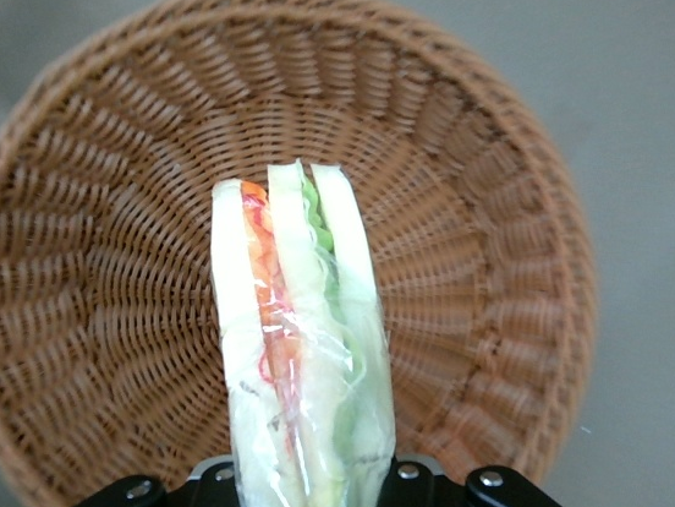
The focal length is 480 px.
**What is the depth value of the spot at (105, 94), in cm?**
approx. 22.1 cm

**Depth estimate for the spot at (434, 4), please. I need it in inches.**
approx. 10.4 in

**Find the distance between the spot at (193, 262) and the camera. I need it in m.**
approx. 0.261 m

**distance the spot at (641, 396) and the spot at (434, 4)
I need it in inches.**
approx. 10.2 in

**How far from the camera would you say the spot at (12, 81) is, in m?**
approx. 0.263 m

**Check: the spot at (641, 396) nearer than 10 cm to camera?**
no

